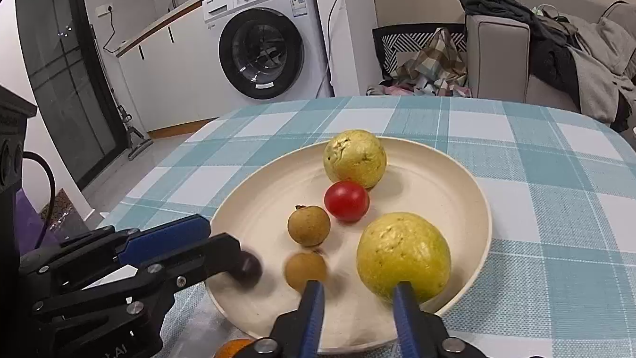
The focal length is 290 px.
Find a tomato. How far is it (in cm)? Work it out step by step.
Location: (347, 201)
Edge pixels: (331, 185), (363, 216)
Apparent size = sqrt((363 - 331)^2 + (216 - 185)^2) = 45 px
True size ≈ 3.1 cm
Distance = focal length * true size / apparent size = 290 * 3.1 / 45 = 20.0 cm
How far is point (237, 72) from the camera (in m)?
1.285
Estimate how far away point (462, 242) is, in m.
0.177
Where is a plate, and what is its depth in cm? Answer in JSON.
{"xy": [479, 206], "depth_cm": 17.9}
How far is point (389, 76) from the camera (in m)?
1.667
